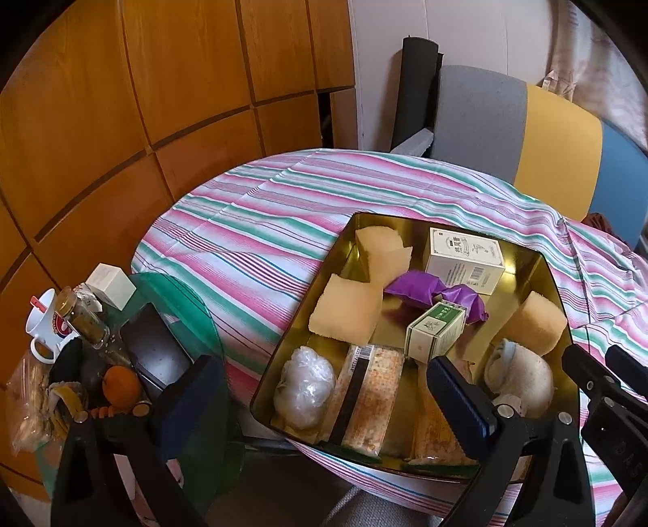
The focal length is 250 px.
the sponge located at 347,310 est. width ... 2 inches
camera range to the beige box located at 471,260 ... 9 inches
depth at the sponge located at 347,310 ... 9 inches
estimated 3D distance, the sponge located at 347,310 to the beige box located at 471,260 ... 6 inches
